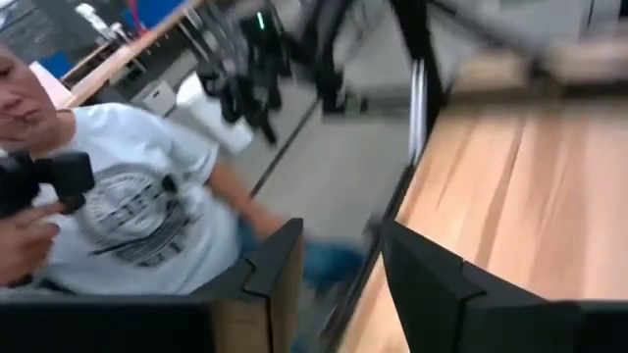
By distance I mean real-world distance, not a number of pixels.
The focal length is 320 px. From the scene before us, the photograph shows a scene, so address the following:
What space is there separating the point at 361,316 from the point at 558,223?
269mm

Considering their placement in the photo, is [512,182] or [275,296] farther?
[512,182]

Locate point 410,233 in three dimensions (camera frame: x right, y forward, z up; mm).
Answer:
(28, 93, -16)

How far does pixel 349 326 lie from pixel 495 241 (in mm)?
216

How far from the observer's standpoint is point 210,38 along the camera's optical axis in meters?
2.939

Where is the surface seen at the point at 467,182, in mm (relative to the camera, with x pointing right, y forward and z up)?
(227, 473, -6)

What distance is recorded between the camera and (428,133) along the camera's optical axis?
56.3cm

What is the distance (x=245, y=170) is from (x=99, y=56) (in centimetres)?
169.2

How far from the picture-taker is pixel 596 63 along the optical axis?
18.37 inches

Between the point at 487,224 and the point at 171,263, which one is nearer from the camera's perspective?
the point at 487,224

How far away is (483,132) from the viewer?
0.515 m

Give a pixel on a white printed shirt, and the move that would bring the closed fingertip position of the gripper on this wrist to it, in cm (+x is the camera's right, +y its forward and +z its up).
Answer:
(137, 221), offset (-36.8, 53.2, -6.7)

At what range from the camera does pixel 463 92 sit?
57.4 cm

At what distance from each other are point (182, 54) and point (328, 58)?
3.058m

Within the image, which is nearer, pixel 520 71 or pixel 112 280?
pixel 520 71

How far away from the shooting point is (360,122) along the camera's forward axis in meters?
2.113

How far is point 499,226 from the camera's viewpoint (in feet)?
1.345

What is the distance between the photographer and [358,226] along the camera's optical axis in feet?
5.193
